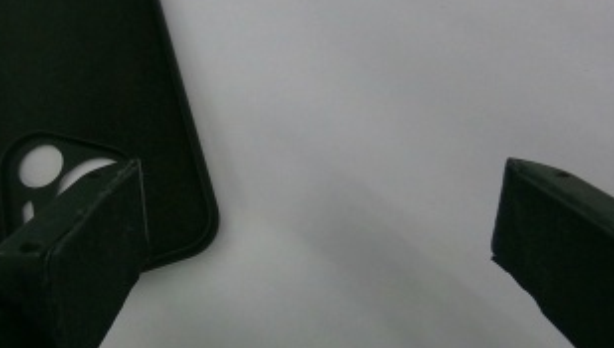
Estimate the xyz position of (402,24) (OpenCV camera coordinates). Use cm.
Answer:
(4.1, -6.4, 18.4)

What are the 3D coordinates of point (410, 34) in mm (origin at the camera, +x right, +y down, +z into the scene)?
(44, -59, 183)

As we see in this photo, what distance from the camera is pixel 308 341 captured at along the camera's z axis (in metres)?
0.149

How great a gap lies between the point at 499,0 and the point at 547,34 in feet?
0.080

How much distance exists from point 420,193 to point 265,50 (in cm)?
8.6

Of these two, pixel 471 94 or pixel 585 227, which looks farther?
pixel 471 94

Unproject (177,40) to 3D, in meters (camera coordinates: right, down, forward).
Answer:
(-0.055, -0.057, 0.179)

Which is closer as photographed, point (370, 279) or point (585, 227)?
point (585, 227)

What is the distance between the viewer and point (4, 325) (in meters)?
0.063

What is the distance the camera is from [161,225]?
0.156 metres

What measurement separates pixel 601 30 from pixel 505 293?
0.120 meters

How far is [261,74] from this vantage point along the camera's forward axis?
0.577ft

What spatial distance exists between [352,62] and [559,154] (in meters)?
0.087

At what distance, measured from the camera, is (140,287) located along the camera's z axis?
152 millimetres

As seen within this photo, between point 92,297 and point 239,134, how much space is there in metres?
0.103

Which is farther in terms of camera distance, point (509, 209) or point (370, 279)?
point (370, 279)

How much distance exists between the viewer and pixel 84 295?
0.230 feet

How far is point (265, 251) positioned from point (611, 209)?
0.351ft

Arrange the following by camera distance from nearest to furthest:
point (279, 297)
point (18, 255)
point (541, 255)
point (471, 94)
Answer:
point (18, 255)
point (541, 255)
point (279, 297)
point (471, 94)

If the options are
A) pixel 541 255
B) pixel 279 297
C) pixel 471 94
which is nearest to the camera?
pixel 541 255

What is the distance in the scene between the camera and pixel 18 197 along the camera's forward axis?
156 millimetres

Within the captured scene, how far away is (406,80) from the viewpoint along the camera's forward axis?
0.581 ft

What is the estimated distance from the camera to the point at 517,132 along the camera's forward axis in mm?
172
